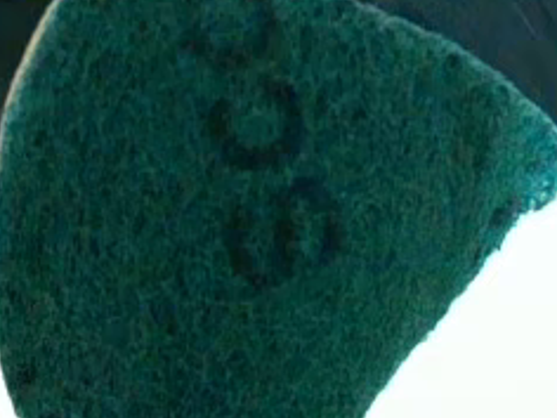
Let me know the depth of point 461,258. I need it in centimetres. Roughly 7.8 centimetres from the viewpoint.
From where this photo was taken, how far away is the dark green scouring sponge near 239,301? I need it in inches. That's 2.9 inches.
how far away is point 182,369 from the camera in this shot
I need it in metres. Depth: 0.073 metres.
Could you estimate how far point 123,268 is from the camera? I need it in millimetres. I'd say 73 millimetres.
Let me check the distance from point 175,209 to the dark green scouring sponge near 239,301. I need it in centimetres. I get 1.1 centimetres.
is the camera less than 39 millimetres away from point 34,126 No.
